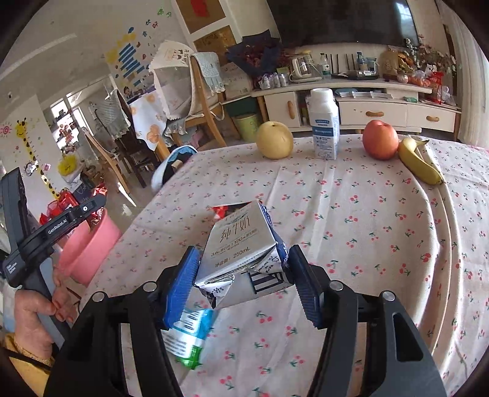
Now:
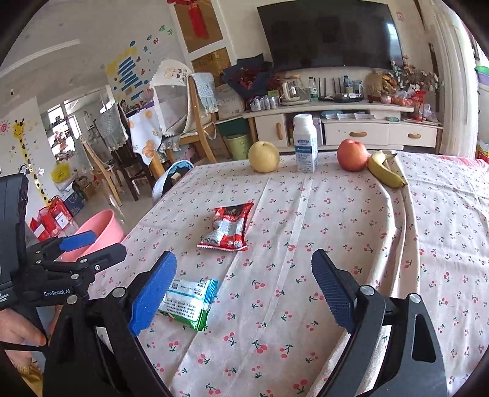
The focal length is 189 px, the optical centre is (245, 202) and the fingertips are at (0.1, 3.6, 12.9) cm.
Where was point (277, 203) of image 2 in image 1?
[291, 200]
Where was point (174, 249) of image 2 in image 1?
[167, 259]
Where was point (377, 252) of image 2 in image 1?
[417, 277]
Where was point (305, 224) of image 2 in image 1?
[327, 233]
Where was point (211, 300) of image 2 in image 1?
[206, 334]
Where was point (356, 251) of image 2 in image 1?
[390, 274]
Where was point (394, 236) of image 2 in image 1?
[437, 255]
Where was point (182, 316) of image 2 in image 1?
[171, 352]
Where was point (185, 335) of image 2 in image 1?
[177, 368]
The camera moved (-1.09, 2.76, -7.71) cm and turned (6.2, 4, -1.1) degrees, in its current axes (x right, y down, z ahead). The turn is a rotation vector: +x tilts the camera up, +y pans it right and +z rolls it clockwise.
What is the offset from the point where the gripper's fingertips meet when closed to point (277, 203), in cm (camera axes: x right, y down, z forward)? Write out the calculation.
Match in image 1: (291, 200)
Lens distortion: small
Corrected for the turn = (291, 200) rotated by (-6.2, -4, 1.1) degrees = (277, 221)
Parallax in y = 221 − 203 = 18 px
Pixels from centre = 221 − 202 = 19 px
Depth = (focal length × move down − pixels from centre × move ahead) ÷ parallax = (189 × 2.76 − 19 × (-7.71)) ÷ 18 = (521.64 − (-146.49)) ÷ 18 = 668.13 ÷ 18 = 37.1 cm
Right of the camera = (x − centre x) × depth ÷ focal length = (277 − 245) × 37.1 ÷ 189 = 6.3 cm
Down from the camera = (y − centre y) × depth ÷ focal length = (203 − 202) × 37.1 ÷ 189 = 0.2 cm
From the fingertips = (right, down, depth) − fingertips = (6.3, 0.2, 37.1) − (0.1, 3.6, 12.9) = (6.2, -3.4, 24.2) cm
Between the fingers? no
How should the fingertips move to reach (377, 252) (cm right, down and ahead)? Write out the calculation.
Match in image 1: (417, 277)
Lens distortion: too large to triangulate
Depth ≈ 19.1 cm
Right of the camera ≈ 16.7 cm
Down from the camera ≈ 6.3 cm
From the fingertips = (right, down, depth) − fingertips = (16.7, 6.3, 19.1) − (0.1, 3.6, 12.9) = (16.6, 2.7, 6.2) cm
Between the fingers? no
